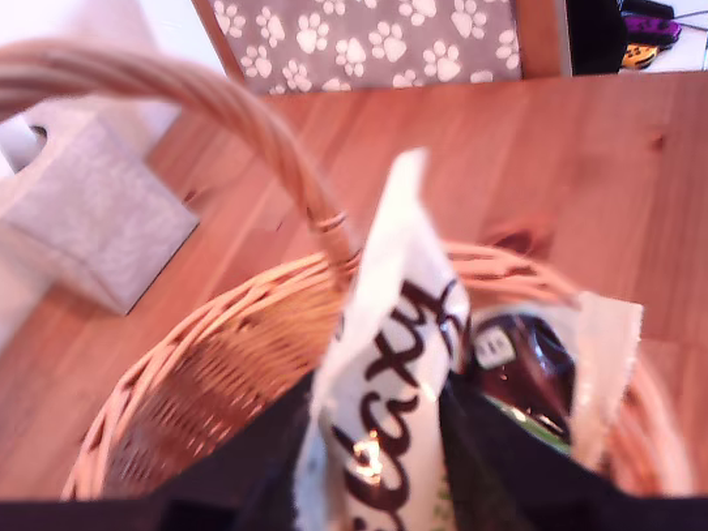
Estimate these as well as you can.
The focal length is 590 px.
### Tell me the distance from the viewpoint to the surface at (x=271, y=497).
9.0 centimeters

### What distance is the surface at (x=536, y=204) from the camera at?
36.6 centimeters

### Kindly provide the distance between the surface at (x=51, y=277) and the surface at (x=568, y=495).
50.5 centimeters

